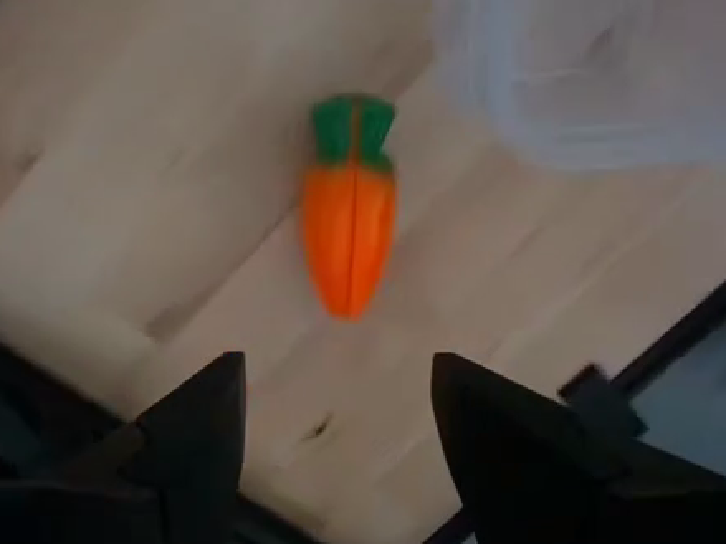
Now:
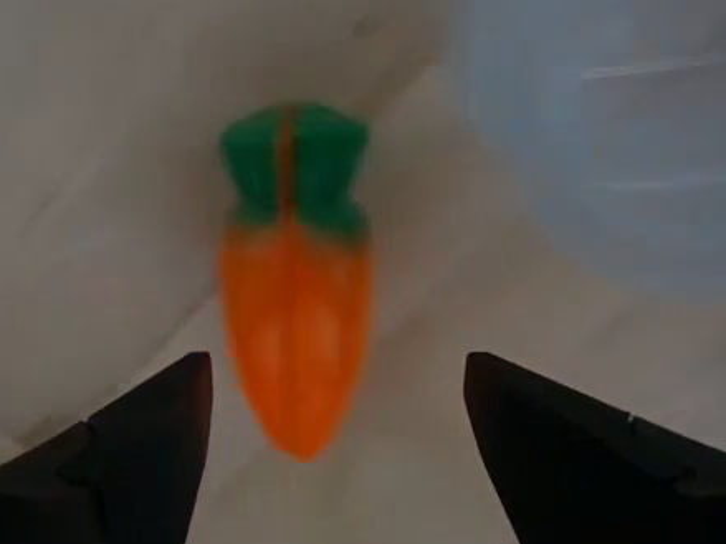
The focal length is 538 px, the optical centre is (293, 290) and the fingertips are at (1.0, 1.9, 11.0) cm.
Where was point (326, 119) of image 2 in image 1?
[376, 101]
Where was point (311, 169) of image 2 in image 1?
[368, 131]
